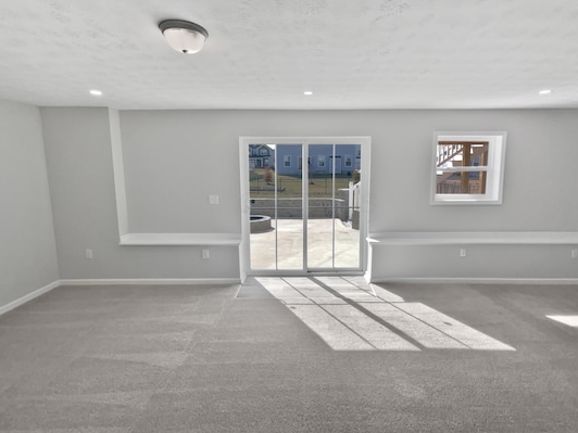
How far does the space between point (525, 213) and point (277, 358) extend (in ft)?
13.1

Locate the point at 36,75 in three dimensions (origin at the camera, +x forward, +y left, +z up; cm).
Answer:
(250, 213, 121)

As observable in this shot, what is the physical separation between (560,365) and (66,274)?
571cm

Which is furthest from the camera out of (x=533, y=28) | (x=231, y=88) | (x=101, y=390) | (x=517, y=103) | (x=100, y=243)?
(x=100, y=243)

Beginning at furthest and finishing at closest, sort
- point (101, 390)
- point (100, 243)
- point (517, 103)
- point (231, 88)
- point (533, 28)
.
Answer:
point (100, 243) > point (517, 103) > point (231, 88) > point (101, 390) > point (533, 28)

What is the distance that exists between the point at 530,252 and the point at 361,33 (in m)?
4.01

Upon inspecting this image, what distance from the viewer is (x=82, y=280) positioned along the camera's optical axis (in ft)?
13.9

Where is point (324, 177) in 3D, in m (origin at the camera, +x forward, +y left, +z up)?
(4.15, -0.54, 0.59)

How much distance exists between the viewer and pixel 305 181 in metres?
4.18

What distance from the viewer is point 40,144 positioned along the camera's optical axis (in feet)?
12.7

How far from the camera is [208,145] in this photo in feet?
13.3

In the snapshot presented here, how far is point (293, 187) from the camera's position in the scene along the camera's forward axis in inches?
166

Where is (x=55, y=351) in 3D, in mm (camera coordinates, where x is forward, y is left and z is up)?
(2787, 2092, -1208)

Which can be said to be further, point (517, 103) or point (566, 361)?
point (517, 103)

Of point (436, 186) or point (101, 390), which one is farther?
point (436, 186)

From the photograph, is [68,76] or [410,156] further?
[410,156]

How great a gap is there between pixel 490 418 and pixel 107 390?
107 inches

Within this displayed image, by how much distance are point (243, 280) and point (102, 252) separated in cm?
199

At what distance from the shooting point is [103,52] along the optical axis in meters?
1.98

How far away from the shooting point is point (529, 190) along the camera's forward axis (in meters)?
3.83

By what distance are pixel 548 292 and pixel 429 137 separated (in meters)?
2.58

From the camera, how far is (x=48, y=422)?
6.68 feet

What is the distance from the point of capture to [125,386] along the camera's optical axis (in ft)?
7.59
